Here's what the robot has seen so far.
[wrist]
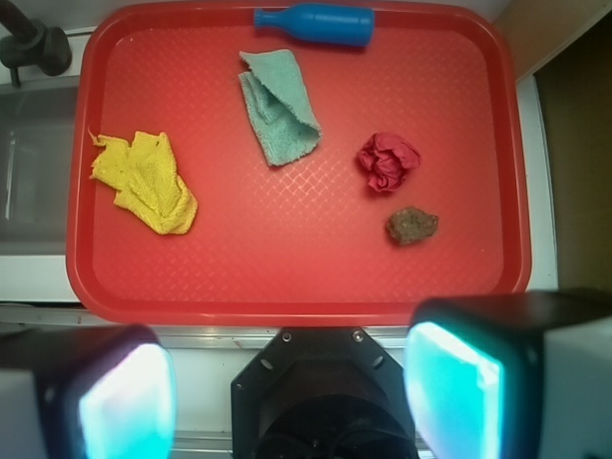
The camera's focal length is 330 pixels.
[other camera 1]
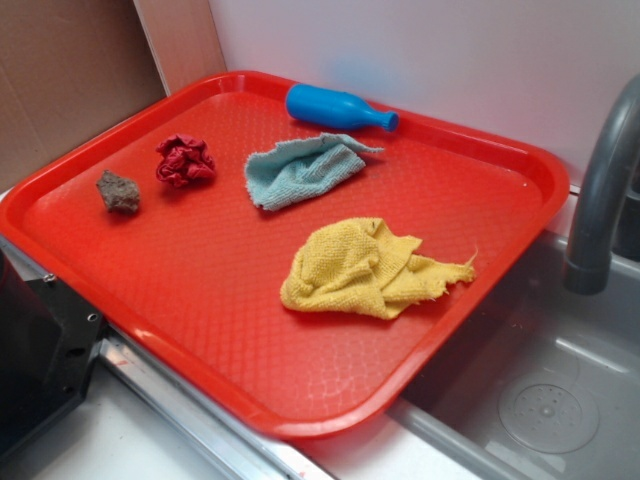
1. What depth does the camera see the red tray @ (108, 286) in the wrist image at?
27.9 centimetres.
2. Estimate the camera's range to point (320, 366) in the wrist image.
24.6 centimetres.
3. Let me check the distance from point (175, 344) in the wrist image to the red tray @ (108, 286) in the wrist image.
7.9 centimetres.
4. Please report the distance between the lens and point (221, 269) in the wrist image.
28.6 centimetres.
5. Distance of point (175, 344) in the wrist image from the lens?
28.1 centimetres.
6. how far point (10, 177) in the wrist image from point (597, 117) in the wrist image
55.1 centimetres.
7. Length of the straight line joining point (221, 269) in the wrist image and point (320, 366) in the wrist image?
11.6 centimetres.
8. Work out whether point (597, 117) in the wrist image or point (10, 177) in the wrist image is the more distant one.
Point (10, 177) in the wrist image.
